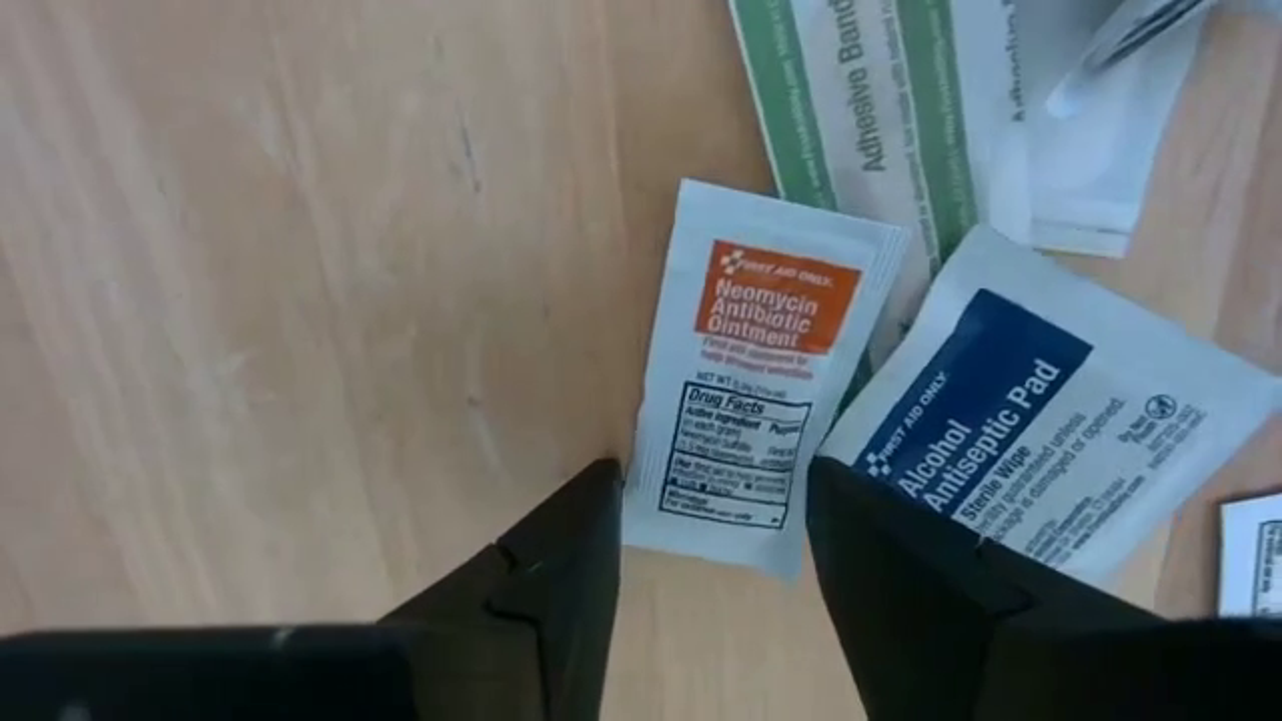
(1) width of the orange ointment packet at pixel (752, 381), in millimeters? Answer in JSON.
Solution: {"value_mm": 31}
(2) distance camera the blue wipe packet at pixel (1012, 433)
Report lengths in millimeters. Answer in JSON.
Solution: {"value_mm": 105}
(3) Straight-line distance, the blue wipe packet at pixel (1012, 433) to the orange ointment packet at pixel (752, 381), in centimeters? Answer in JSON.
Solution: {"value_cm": 4.4}
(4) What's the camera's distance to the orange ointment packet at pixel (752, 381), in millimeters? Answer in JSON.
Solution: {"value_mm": 102}
